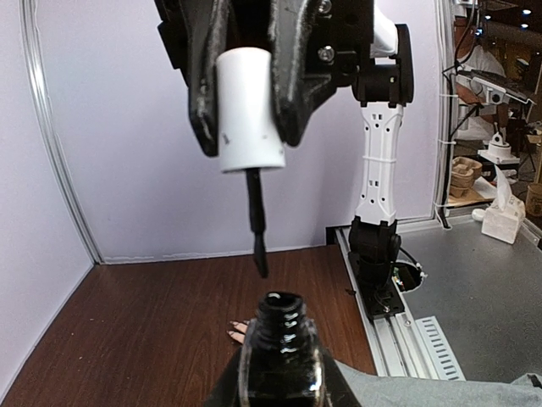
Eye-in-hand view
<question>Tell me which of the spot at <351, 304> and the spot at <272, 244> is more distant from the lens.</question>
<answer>The spot at <272, 244>.</answer>
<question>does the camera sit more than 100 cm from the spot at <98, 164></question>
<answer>No.</answer>
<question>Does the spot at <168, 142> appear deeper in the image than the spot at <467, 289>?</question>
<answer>Yes.</answer>
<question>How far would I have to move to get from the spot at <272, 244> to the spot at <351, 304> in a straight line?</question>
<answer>Approx. 30.7 cm.</answer>
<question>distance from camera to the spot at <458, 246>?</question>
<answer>Approx. 58.1 cm.</answer>
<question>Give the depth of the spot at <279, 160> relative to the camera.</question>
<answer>Approx. 6.5 cm.</answer>
